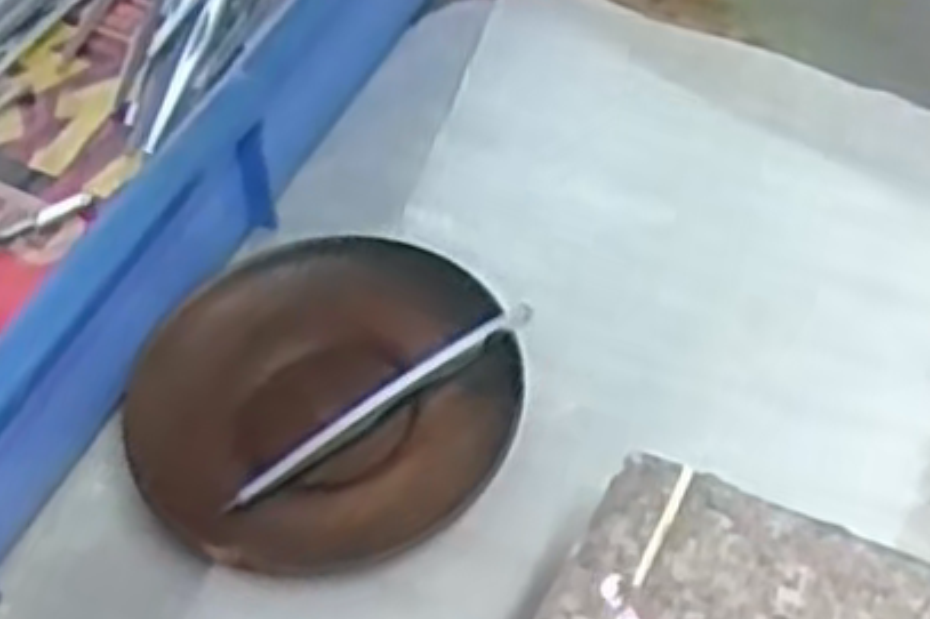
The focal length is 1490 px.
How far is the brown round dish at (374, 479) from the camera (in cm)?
43.9
